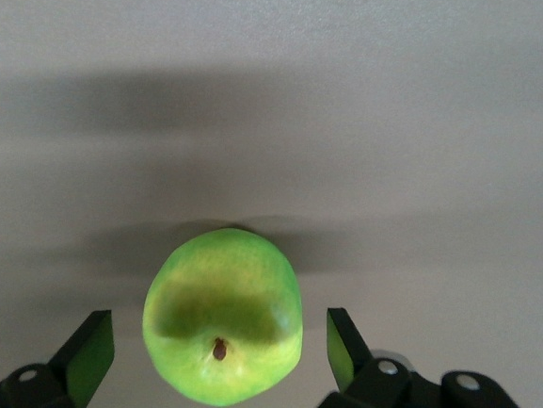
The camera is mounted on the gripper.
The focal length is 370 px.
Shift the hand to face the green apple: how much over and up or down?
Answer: Right 1 mm, down 4 mm
